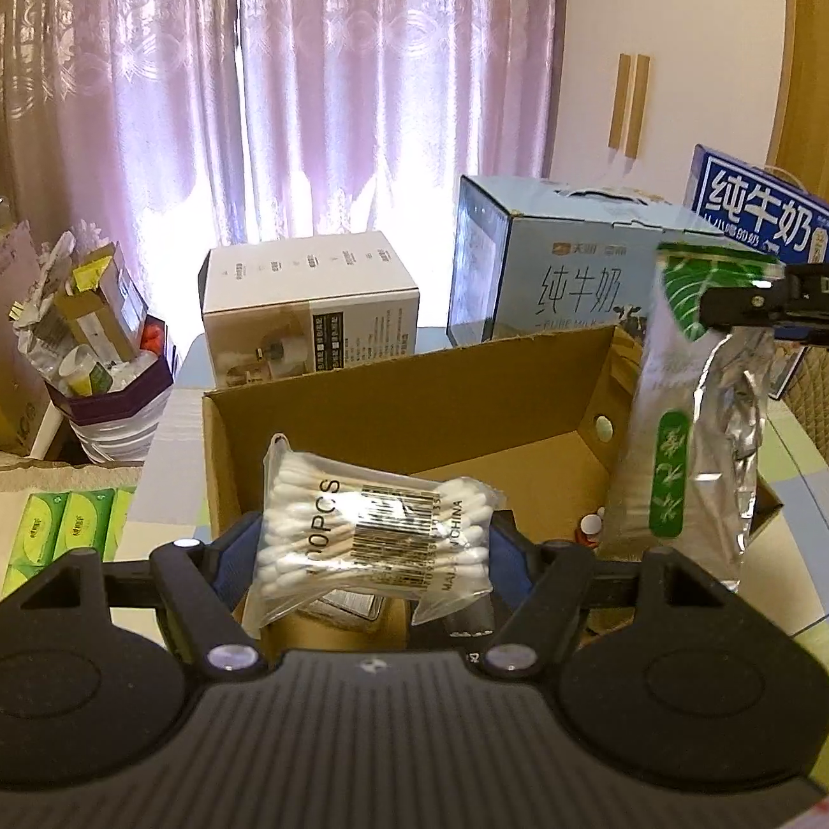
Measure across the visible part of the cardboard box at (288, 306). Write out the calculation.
Real size ≈ 17.4 cm
Endpoints: (203, 321), (415, 285)
Size in pixels = √((415 − 203)² + (321 − 285)²) = 215 px
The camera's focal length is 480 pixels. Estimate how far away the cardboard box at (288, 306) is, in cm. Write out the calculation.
Distance from the camera = focal length × real size / size in pixels = 480 × 17.4 / 215 = 38.8 cm
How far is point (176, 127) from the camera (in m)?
1.054
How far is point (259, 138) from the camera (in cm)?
108.9
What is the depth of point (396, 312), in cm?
39.1
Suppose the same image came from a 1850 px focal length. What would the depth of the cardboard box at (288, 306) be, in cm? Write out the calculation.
Distance from the camera = focal length × real size / size in pixels = 1850 × 17.4 / 215 = 149.7 cm
